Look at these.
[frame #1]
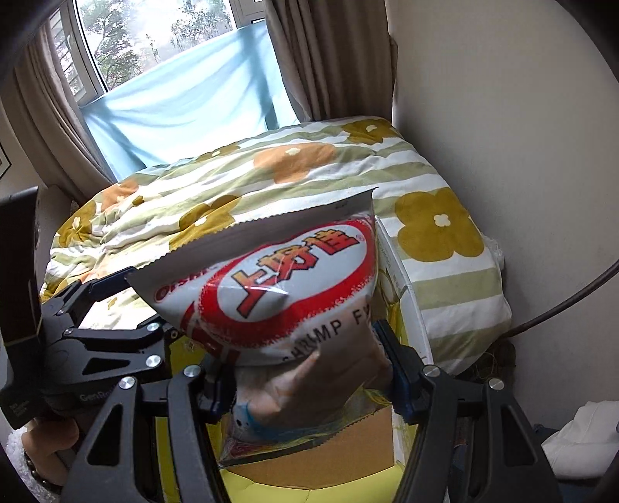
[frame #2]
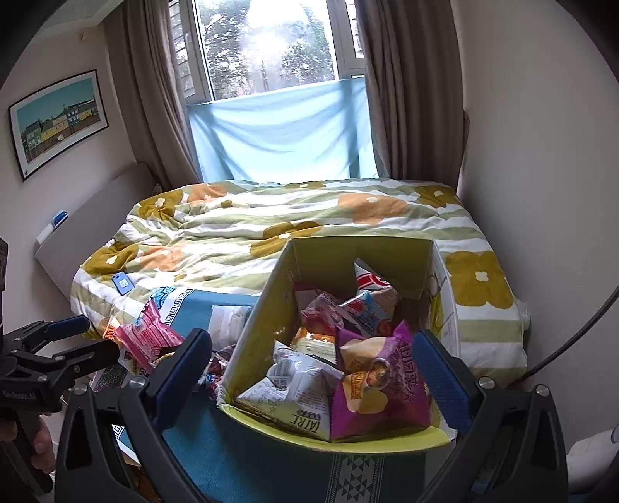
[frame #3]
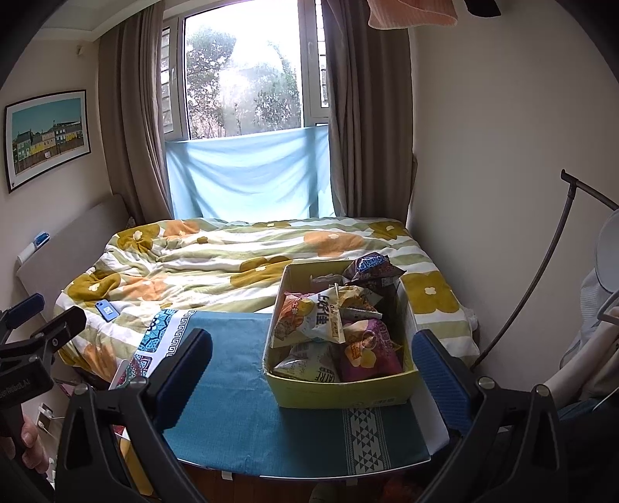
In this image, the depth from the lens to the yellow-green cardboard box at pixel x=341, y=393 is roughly 31.3 centimetres.
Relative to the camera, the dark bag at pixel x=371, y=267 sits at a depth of 44.8 centimetres.
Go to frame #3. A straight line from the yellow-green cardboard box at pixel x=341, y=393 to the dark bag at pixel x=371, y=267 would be 24.1 centimetres long.
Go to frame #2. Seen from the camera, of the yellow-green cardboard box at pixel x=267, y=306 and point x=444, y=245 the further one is point x=444, y=245.
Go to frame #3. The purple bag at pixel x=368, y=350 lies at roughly 34.8 centimetres from the camera.
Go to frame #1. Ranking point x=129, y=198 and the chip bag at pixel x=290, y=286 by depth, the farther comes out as point x=129, y=198.
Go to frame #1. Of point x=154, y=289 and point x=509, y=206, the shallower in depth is point x=154, y=289.
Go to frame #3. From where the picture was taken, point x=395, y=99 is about 115.9 centimetres away.
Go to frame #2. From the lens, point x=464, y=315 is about 55.0 centimetres away.
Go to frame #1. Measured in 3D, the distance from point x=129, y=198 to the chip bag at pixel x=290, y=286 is 124.0 centimetres.
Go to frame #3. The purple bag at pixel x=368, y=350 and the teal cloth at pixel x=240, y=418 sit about 26.6 centimetres from each other.
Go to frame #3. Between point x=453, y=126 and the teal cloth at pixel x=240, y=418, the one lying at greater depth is point x=453, y=126.
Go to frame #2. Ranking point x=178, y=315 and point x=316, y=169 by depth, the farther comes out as point x=316, y=169.
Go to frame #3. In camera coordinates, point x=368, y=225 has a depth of 141.8 centimetres.
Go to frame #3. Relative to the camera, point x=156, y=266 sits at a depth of 113.0 centimetres.
